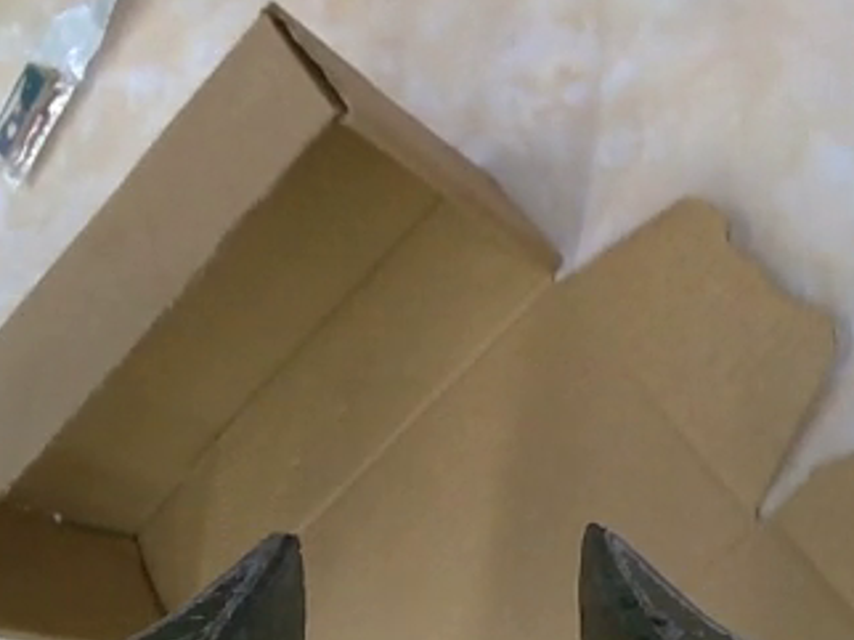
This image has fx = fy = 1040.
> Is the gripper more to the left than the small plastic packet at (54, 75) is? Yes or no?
No
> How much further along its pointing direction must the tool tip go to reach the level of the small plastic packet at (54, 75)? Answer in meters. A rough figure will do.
Still 0.31 m.
